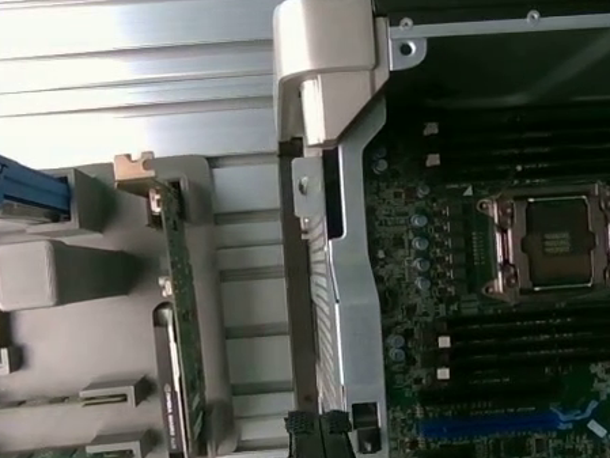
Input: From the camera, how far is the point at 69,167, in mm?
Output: It's 337 millimeters away.
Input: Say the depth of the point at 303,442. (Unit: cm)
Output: Estimated at 12.7 centimeters.
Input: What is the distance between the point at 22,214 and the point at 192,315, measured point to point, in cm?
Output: The distance is about 11.3 centimeters.
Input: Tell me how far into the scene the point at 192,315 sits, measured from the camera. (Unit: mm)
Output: 329 millimeters, roughly.
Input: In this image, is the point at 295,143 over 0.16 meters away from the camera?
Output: yes
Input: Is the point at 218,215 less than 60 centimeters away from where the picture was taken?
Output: yes
